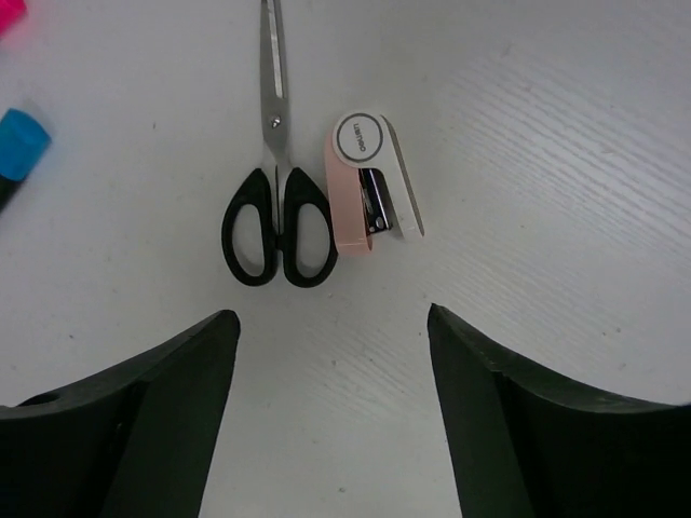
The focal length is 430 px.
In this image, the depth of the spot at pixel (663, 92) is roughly 7.1 inches.
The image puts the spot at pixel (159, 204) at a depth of 9.5 inches.
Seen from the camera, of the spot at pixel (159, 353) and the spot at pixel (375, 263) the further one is the spot at pixel (375, 263).
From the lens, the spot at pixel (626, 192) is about 7.6 inches away.
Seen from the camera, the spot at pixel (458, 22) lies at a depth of 7.6 inches.
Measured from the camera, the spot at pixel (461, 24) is 7.6 inches away.
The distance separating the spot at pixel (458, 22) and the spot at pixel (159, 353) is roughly 7.3 inches.
